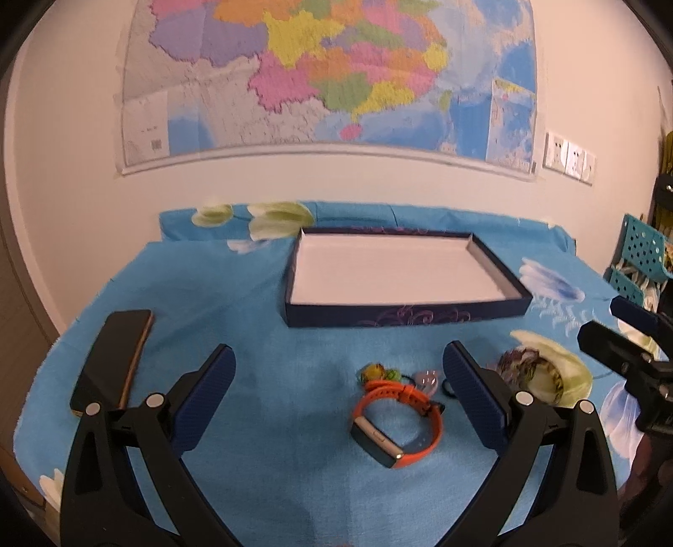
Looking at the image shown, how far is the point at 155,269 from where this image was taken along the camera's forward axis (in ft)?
1.09

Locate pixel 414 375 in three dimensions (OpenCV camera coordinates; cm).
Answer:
(6.7, 9.2, 20.9)

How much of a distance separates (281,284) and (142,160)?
0.43 metres

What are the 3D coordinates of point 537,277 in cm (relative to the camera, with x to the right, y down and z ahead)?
(34.5, 1.0, 35.2)

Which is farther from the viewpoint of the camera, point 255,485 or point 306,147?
point 306,147

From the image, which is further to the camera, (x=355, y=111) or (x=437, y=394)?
(x=355, y=111)

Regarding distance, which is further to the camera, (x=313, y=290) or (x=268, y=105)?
(x=268, y=105)

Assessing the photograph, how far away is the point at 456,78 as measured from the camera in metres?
0.35

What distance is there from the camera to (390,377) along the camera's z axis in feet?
0.66

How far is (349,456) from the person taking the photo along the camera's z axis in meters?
0.15

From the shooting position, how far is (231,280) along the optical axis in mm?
319

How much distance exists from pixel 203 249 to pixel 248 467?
35.2 cm

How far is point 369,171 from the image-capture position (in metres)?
0.45

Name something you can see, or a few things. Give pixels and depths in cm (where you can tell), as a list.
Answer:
- large multicoloured paper wall map (328, 80): 35.6 cm
- teal perforated plastic basket (642, 248)
- bright blue flower-printed tablecloth (253, 295): 29.5 cm

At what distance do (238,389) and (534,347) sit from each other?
0.31 meters

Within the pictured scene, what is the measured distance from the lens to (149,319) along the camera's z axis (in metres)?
0.23

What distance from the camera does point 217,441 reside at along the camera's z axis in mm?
145

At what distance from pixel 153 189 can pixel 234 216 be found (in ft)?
0.70
